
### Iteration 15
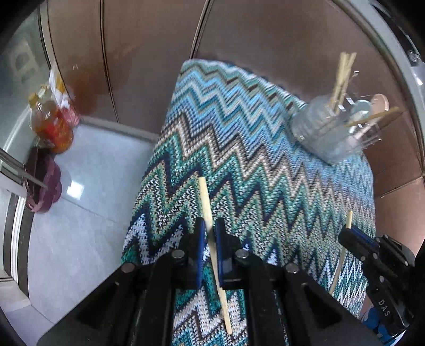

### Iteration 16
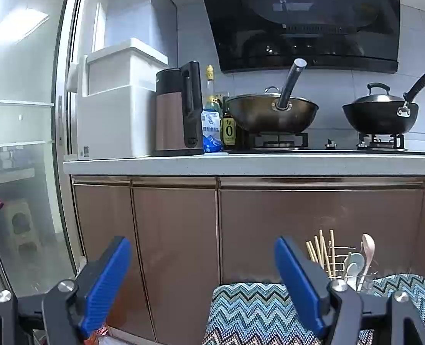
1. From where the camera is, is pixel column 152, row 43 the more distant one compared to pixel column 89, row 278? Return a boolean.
True
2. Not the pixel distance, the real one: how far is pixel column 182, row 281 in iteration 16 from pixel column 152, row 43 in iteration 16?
It's about 36.0 inches.
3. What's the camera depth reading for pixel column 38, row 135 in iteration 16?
Roughly 30.3 inches.
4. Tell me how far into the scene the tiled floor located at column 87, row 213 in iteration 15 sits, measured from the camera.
Approximately 20.4 inches.
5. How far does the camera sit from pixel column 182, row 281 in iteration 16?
Roughly 25.8 inches from the viewpoint.
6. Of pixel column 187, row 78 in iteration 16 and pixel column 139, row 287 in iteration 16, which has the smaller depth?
It's pixel column 187, row 78 in iteration 16.
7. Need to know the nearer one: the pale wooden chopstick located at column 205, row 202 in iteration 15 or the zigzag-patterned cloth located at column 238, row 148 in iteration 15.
The pale wooden chopstick is closer to the camera.
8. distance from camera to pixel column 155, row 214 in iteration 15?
It's about 6.3 inches away.
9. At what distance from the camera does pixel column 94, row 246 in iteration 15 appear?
Estimated at 19.2 inches.
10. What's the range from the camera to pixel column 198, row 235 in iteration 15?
The depth is 3.8 inches.
